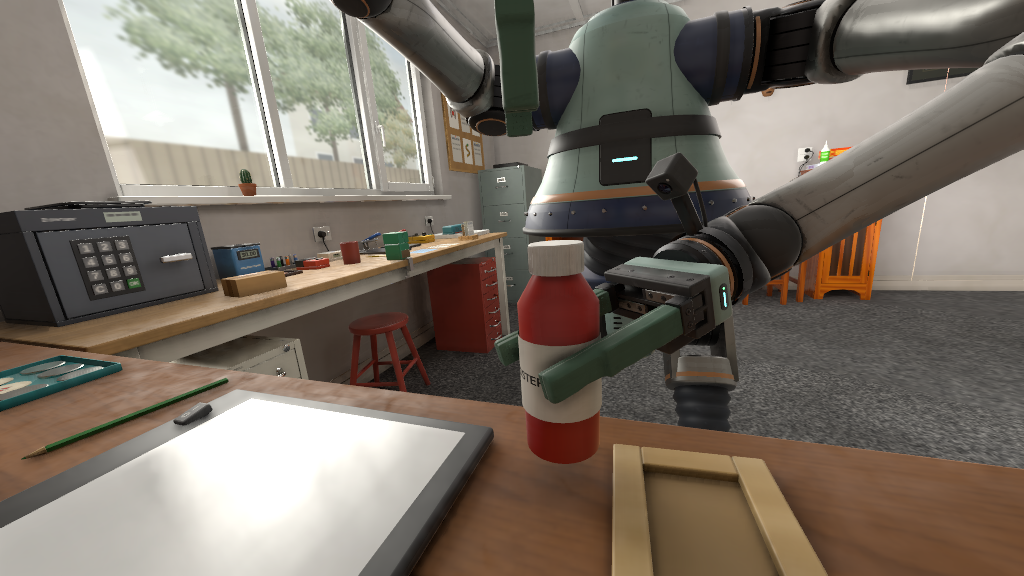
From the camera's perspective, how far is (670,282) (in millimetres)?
240

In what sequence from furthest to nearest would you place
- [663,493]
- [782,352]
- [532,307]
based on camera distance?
[782,352] → [663,493] → [532,307]

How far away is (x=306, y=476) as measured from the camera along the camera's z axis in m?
0.260

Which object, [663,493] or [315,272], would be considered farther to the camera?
[315,272]

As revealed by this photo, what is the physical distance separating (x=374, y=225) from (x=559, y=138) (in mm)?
1908

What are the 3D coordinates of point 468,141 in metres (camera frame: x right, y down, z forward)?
(-0.409, -1.379, 3.394)

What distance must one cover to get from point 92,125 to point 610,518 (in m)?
1.719

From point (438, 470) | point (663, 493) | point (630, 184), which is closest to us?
point (663, 493)

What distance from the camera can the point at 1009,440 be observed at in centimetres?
131.2

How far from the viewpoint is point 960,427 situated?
55.05 inches

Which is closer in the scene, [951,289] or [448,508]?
[448,508]

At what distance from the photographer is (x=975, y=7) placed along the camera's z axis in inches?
12.03

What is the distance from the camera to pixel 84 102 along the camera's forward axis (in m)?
1.081

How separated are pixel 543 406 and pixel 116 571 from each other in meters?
0.252

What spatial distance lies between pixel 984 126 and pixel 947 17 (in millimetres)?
175

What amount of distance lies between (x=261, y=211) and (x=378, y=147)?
100.4cm

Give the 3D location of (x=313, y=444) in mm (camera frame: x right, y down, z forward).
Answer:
(-163, 129, 297)

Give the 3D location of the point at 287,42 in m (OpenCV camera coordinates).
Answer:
(-2.523, -2.759, 4.053)

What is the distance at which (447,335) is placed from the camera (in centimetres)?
253.3

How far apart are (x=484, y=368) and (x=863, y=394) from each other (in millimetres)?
1878

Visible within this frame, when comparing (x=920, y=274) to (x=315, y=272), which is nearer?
(x=315, y=272)

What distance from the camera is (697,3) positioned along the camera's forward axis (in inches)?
122.97

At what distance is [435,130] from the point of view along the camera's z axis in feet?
9.523
